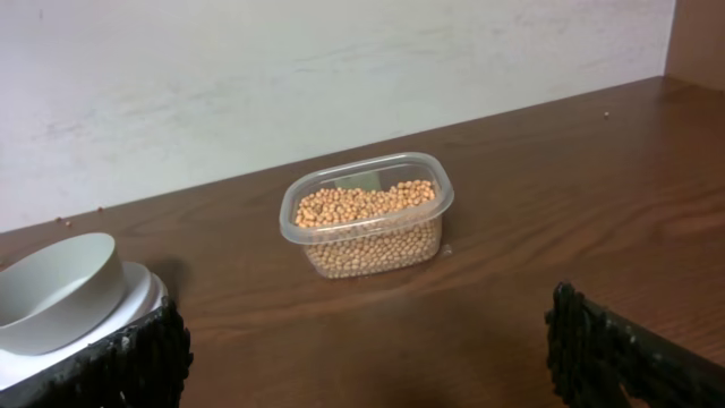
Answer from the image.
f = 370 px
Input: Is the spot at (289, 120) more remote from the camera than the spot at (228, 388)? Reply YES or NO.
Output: YES
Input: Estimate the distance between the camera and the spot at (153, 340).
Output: 8.3 centimeters
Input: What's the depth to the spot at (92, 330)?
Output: 30.8 centimeters
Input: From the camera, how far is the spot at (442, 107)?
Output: 60.7 centimeters
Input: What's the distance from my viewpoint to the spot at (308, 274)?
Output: 37.1 centimeters
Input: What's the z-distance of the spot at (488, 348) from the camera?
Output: 26.2 centimeters
